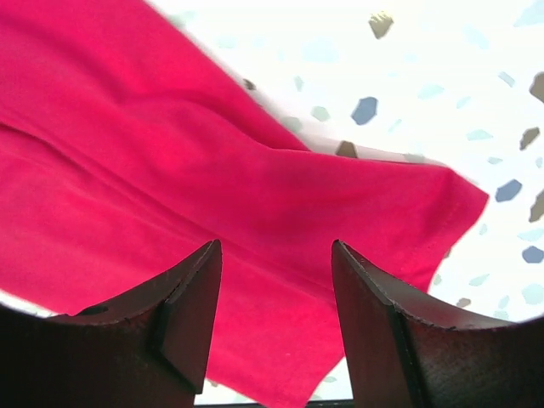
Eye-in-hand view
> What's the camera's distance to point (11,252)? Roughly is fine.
roughly 206 millimetres
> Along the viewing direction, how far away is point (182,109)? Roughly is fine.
roughly 171 millimetres
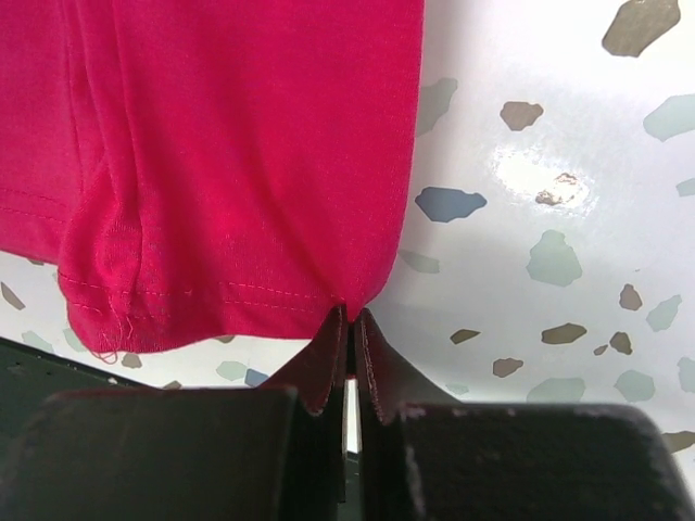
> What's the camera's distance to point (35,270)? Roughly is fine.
roughly 165 millimetres
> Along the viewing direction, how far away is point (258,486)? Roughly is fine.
roughly 30 millimetres
